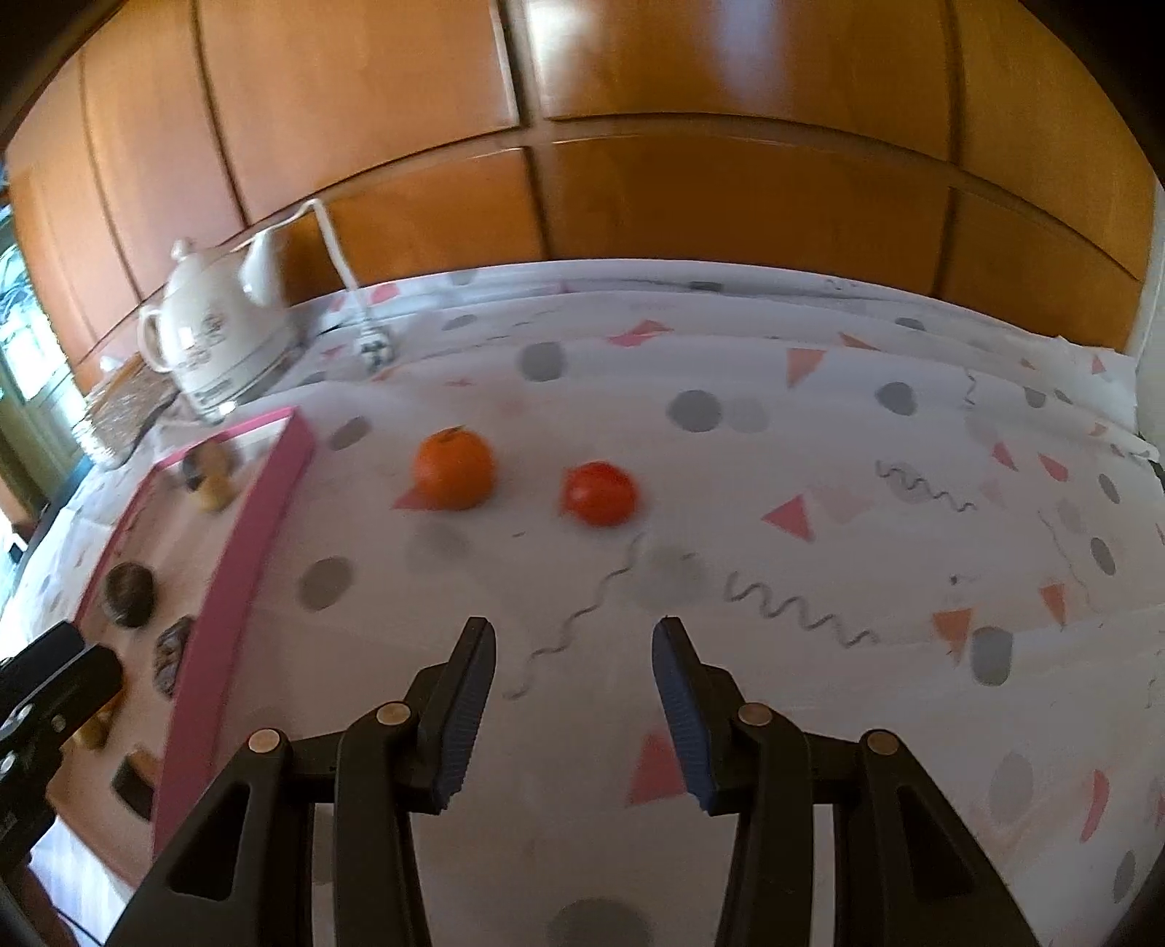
Flicking between left and right images of a stereo camera here, which would appear to jump more: the red tomato @ x=601, y=494 or the white kettle?
the red tomato
Scanning the photo from its right edge to its left, does the centre come after or before the white kettle?
before
If the arm drove the camera straight at either of the white kettle or the red tomato @ x=601, y=494 at the same speed, which would leave less time to stop before impact?
the red tomato
In a pixel editor, which arrow, right or left, would you hold to drag a marker placed on the red tomato @ x=601, y=494 over to the white kettle?
left
To drag the pink-rimmed tray @ x=204, y=557 toward the middle of the image, which side of it do you hold, left or right?
right
